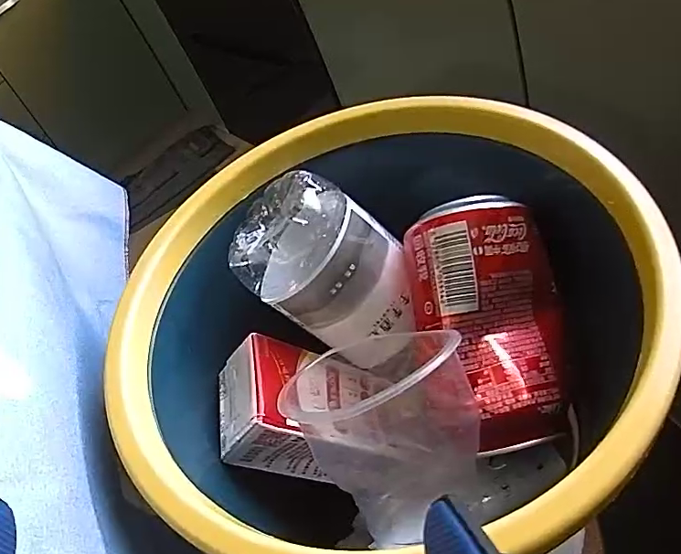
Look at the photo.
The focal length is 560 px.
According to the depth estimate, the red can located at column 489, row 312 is 24.1cm from the camera.
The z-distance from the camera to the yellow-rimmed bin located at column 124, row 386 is 20.5cm.
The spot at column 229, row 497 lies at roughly 22.5cm from the camera.
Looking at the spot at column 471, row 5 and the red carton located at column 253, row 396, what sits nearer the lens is the red carton located at column 253, row 396.
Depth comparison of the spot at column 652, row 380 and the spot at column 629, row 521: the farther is the spot at column 629, row 521.
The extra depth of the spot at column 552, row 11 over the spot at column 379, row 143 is 17.5cm.
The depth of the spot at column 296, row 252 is 25.2cm.
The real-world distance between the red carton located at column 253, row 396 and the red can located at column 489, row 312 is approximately 11.0cm.
